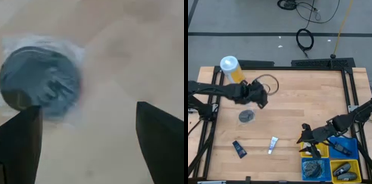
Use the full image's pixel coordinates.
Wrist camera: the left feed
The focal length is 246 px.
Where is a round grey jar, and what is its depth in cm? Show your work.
Pixel: (40, 79)
Edges: (0, 70), (81, 84)
Size in the image = √((81 - 0)² + (84 - 70)²) = 82 px
Actual size ≈ 9.6 cm
Distance = focal length × actual size / size in the image = 246 × 9.6 / 82 = 28.8 cm
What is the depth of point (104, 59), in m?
0.266
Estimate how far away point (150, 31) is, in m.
0.261
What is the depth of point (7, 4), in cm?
31.8
